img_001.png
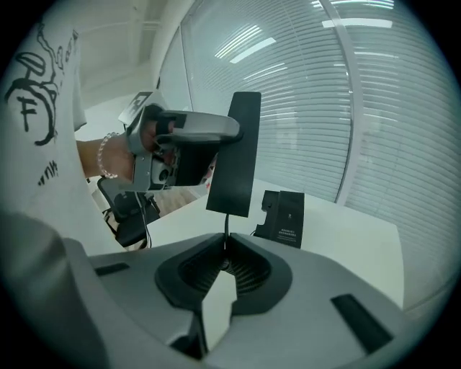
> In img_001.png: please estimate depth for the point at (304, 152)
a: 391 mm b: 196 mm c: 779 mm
a
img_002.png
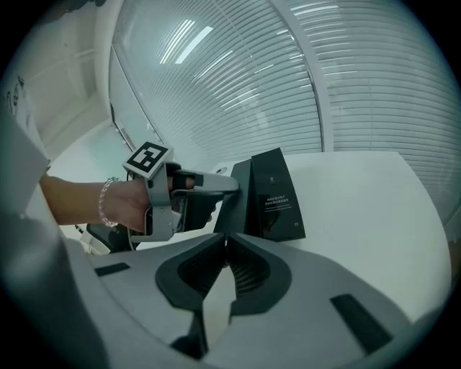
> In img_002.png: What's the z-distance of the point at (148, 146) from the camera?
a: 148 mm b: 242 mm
a
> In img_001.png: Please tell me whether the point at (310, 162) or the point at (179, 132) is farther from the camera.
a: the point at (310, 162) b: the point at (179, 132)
a
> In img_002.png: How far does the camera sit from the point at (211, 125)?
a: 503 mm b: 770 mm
a
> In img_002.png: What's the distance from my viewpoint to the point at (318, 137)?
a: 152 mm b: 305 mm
b
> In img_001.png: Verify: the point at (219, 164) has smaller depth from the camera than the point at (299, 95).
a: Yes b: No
a
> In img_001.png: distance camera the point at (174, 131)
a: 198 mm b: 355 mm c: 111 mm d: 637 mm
c
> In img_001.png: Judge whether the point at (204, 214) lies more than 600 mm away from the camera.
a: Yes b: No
b
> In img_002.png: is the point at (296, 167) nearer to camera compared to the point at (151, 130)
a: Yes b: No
a
